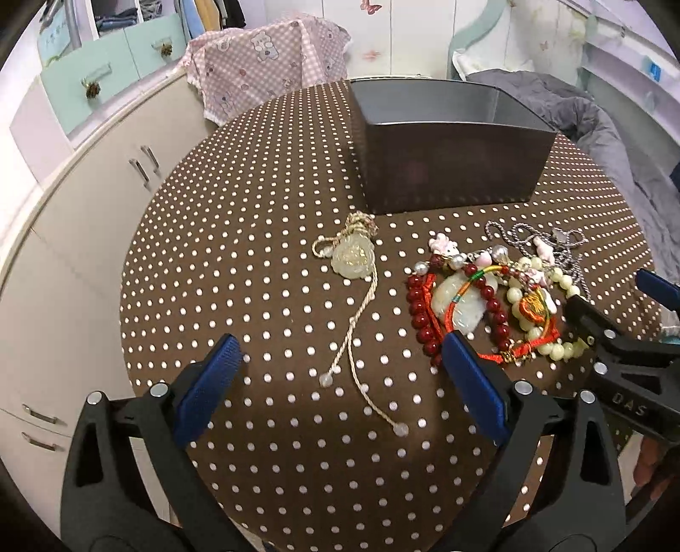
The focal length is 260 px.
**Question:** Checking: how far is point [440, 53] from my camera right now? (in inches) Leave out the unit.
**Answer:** 45.3

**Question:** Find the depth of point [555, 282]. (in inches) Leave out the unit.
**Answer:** 5.1

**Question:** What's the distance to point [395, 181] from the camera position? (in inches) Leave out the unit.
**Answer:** 6.0

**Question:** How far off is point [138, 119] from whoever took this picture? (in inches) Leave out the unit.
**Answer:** 19.7

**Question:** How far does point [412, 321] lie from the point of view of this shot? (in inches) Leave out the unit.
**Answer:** 5.1

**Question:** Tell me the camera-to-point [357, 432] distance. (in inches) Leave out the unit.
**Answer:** 3.9

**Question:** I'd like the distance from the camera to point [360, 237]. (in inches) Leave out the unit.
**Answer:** 6.0

